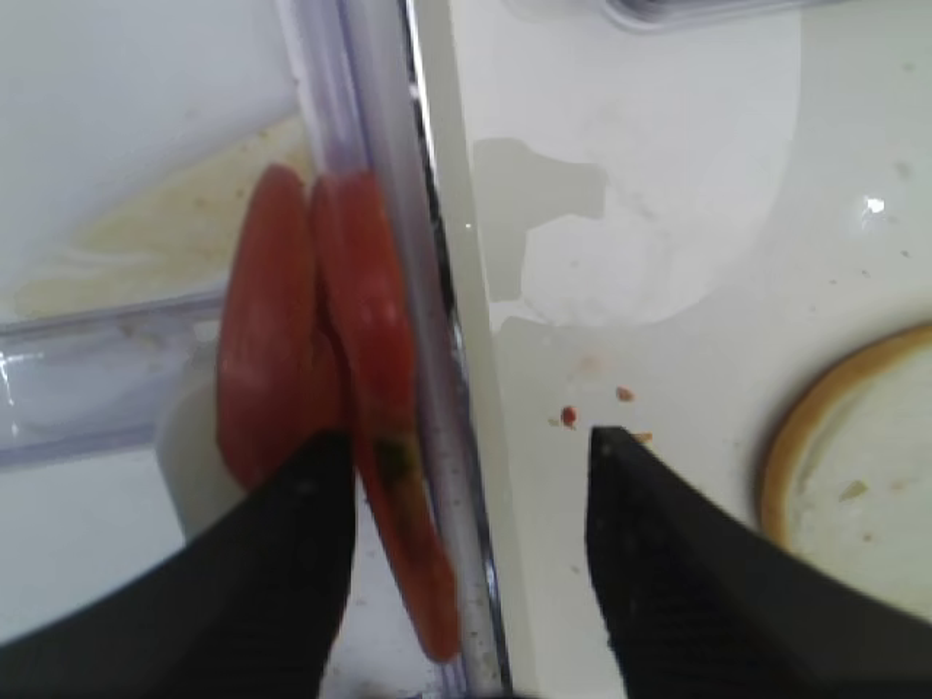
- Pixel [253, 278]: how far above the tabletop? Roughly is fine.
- Its height is 4 centimetres.
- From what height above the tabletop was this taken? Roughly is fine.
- It's 16 centimetres up.
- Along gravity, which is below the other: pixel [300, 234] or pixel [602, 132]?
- Pixel [602, 132] is lower.
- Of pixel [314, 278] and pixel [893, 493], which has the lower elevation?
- It's pixel [893, 493].
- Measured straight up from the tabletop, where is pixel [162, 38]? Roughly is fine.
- It's 0 centimetres up.
